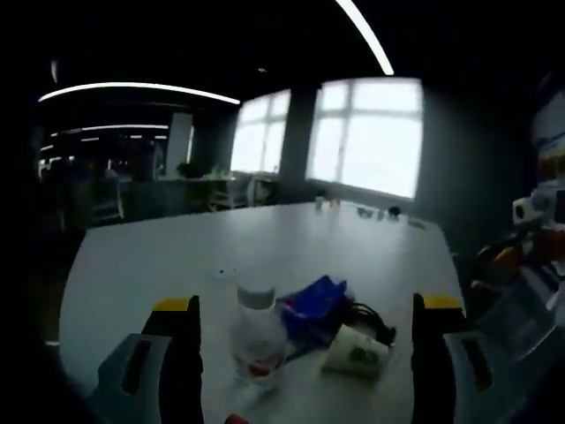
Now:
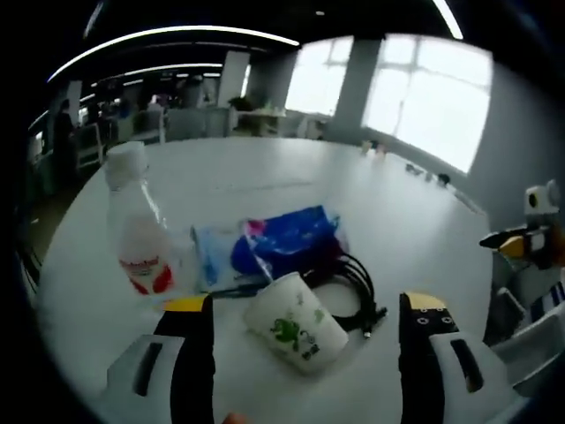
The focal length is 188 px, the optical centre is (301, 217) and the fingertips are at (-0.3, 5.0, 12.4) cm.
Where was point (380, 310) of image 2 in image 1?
[392, 328]
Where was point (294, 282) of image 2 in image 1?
[347, 329]
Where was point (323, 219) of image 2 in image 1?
[332, 284]
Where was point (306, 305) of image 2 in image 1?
[360, 338]
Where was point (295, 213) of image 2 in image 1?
[311, 286]
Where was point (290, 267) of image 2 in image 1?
[328, 324]
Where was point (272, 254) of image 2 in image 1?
[311, 320]
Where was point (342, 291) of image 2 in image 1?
[362, 327]
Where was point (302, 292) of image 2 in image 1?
[354, 333]
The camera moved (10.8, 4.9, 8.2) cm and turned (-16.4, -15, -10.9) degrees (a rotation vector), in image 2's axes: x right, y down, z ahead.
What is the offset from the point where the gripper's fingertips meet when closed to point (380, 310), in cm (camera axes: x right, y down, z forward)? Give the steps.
Match in image 1: (392, 328)
Lens distortion: too large to triangulate
Estimated depth ≈ 20.5 cm
Right of the camera ≈ 10.2 cm
Down from the camera ≈ 11.9 cm
Offset = (right, down, depth) − fingertips = (10.2, 11.9, 20.5) − (-0.3, 5.0, 12.4) = (10.5, 6.9, 8.1) cm
Between the fingers? no
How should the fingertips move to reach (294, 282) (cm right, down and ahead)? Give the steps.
Match in image 1: (347, 329)
Lens distortion: large, but it mostly cancels out here
Corrected for the turn = (347, 329) rotated by (16.4, 15, 10.9) degrees = (377, 282)
Disparity in x = 377 − 294 = 83 px
Pixels from centre = 377 − 301 = 76 px
Depth = (focal length × move right − pixels from centre × move ahead) ÷ disparity = (188 × 10.8 − 76 × 8.2) ÷ 83 = (2030.4 − 623.2) ÷ 83 = 1407.2 ÷ 83 = 17.0 cm
Right of the camera ≈ -0.6 cm
Down from the camera ≈ 6.1 cm
Offset = (right, down, depth) − fingertips = (-0.6, 6.1, 17.0) − (-0.3, 5.0, 12.4) = (-0.3, 1.1, 4.6) cm
Between the fingers? no
